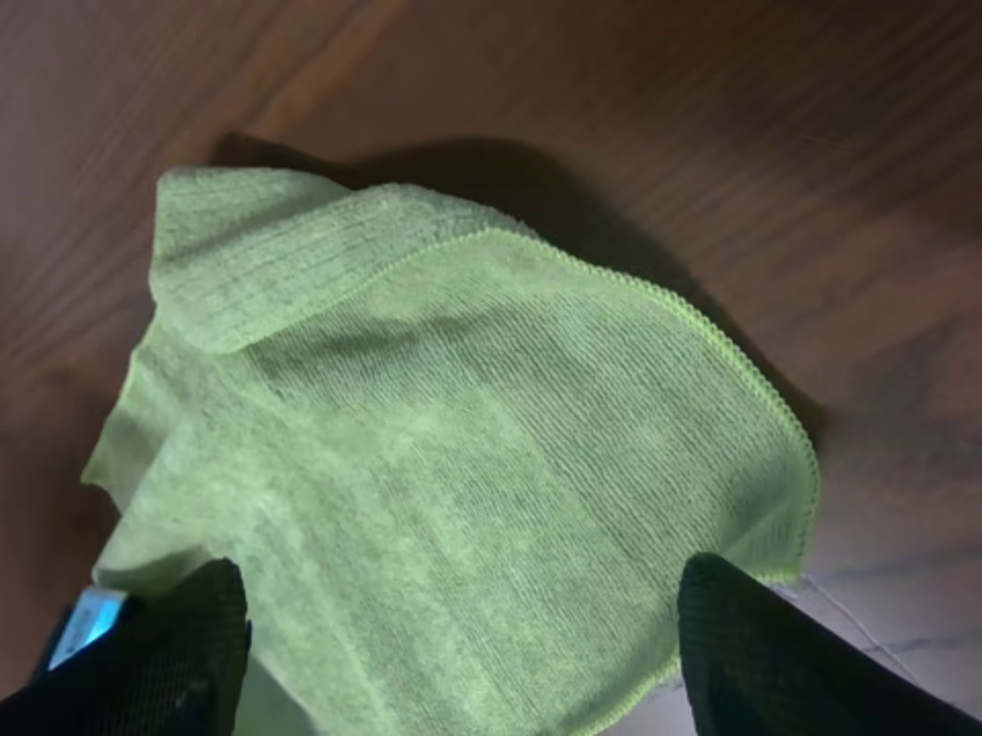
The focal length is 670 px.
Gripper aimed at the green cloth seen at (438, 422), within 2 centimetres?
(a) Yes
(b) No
b
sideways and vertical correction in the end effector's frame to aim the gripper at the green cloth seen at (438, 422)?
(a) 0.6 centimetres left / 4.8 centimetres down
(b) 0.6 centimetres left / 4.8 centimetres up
a
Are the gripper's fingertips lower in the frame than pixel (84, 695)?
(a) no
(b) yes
a
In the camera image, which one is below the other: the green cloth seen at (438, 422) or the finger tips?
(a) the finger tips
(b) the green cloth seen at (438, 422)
a
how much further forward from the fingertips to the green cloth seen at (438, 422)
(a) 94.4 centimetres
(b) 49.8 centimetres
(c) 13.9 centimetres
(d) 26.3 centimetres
c
